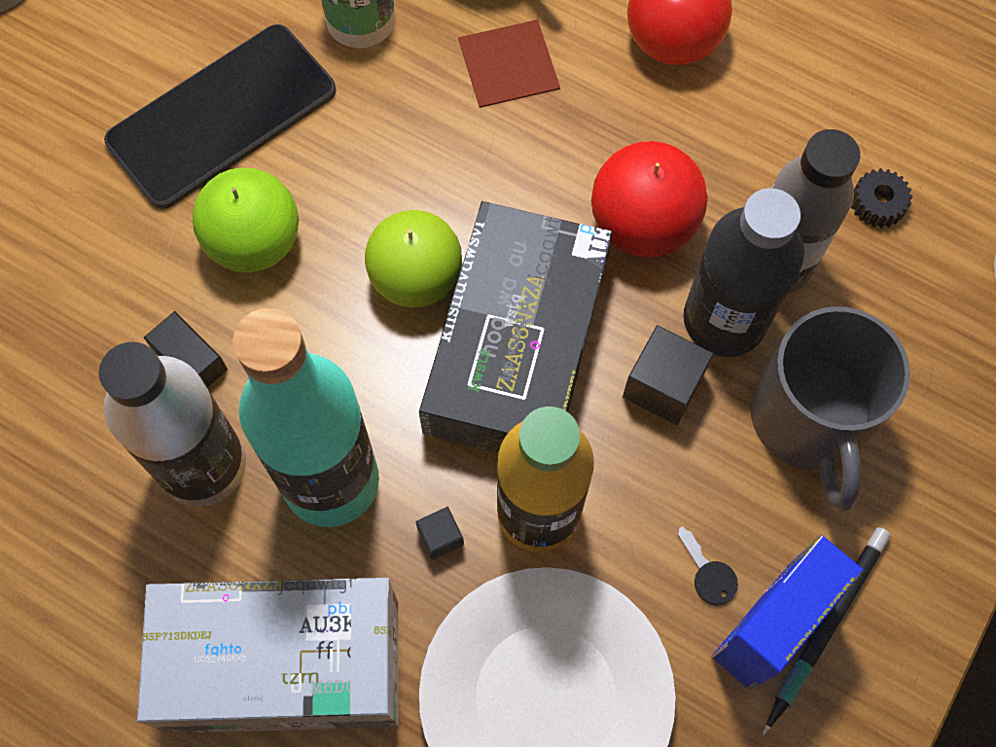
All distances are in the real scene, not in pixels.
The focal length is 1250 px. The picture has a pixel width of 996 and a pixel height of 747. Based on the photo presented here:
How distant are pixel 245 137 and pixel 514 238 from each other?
0.206 m

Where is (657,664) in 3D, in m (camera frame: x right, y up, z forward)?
(0.091, -0.167, 0.717)

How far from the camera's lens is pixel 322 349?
80.0 centimetres

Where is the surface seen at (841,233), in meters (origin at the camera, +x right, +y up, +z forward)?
(0.228, 0.092, 0.830)

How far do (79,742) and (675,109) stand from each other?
1.816ft

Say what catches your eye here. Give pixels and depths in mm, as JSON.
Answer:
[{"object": "box", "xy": [787, 614], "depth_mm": 658}, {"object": "key", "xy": [709, 573], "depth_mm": 748}]

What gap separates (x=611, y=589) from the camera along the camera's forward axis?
28.75 inches

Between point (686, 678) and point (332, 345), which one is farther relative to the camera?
point (332, 345)

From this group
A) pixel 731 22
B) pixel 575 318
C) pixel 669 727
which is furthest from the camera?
pixel 731 22

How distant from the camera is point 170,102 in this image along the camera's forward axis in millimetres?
853

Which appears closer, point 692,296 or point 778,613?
point 778,613

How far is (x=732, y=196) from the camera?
2.754ft

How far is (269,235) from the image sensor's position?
2.541ft

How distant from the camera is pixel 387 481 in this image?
0.770 meters

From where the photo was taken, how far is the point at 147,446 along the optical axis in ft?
2.143

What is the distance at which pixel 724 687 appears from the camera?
0.728 metres

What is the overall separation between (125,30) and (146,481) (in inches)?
13.07

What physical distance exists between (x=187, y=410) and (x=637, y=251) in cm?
30.1
